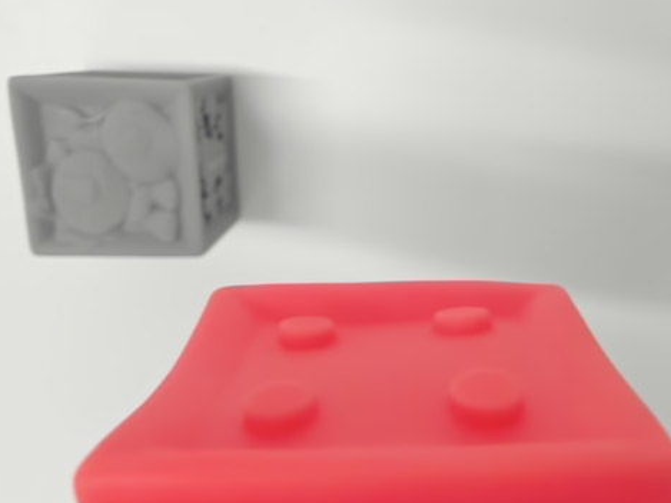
Imagine a barrier running down the left edge of the frame. Which would be nearer to it sideways, the red cube at x=477, y=422 or the grey cube at x=128, y=162? the grey cube
Once the image is turned upside down by a half-turn rotation, is the red cube at x=477, y=422 on the left or right of the grey cube at x=128, y=162? left
